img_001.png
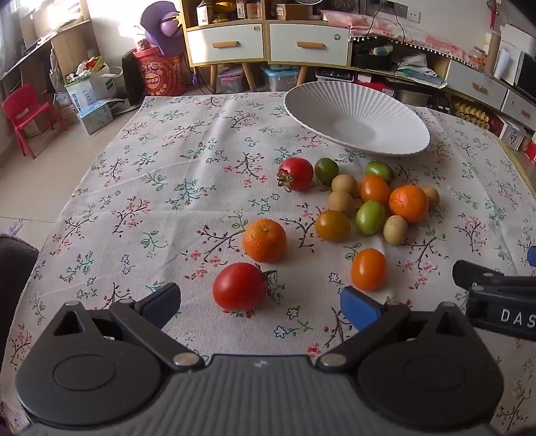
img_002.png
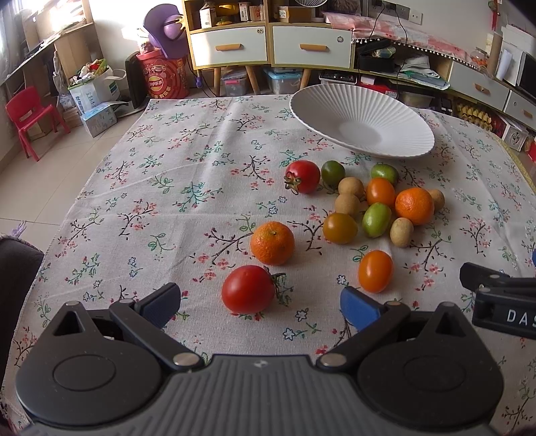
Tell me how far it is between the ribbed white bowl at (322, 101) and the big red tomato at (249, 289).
0.314 meters
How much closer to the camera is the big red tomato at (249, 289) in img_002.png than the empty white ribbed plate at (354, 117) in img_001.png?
0.174 meters
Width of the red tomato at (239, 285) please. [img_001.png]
0.039 meters
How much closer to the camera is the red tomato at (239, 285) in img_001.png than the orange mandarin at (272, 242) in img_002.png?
0.030 meters
